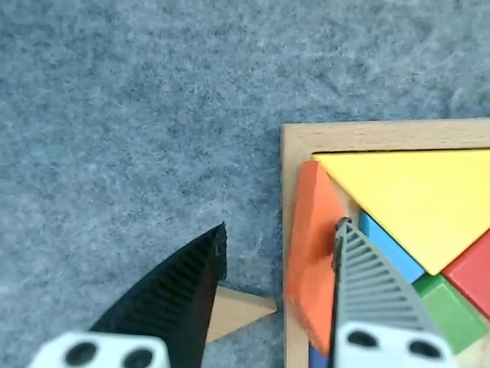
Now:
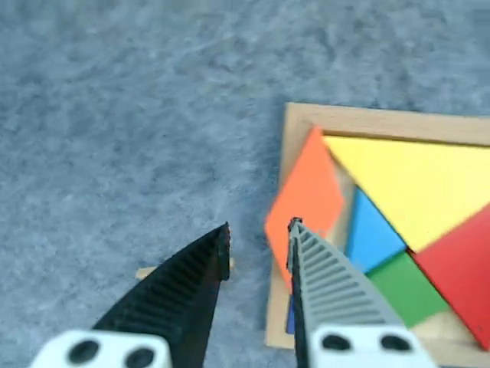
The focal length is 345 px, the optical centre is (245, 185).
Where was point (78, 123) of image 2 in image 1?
[138, 86]
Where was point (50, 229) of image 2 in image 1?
[50, 196]
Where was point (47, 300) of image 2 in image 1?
[9, 278]
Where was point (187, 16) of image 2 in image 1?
[313, 17]
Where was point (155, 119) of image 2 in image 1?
[230, 114]
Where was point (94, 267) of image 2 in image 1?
[86, 257]
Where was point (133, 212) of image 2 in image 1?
[160, 209]
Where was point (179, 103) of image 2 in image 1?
[265, 106]
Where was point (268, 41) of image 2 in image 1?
[386, 76]
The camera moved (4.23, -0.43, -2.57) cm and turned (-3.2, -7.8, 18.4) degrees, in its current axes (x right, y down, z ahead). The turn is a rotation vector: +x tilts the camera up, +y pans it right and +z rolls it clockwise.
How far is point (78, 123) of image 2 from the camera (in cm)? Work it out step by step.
Match in image 1: (138, 86)
Lens distortion: small
With the camera's turn undone = (138, 86) rotated by (3.2, 7.8, -18.4) degrees = (158, 100)
Shift in x = 158 - 78 = 80 px
Pixels from centre = 158 - 245 = -87 px
Depth = (focal length * move right - pixels from centre * move ahead) / shift = (345 * 4.23 - (-87) * (-2.57)) / 80 = (1459.35 - 223.59) / 80 = 1235.76 / 80 = 15.4 cm
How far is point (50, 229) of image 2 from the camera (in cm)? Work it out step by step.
Match in image 1: (50, 196)
Lens distortion: small
With the camera's turn undone = (50, 196) rotated by (3.2, 7.8, -18.4) degrees = (117, 227)
Shift in x = 117 - 50 = 67 px
Pixels from centre = 117 - 245 = -128 px
Depth = (focal length * move right - pixels from centre * move ahead) / shift = (345 * 4.23 - (-128) * (-2.57)) / 67 = (1459.35 - 328.96) / 67 = 1130.39 / 67 = 16.9 cm
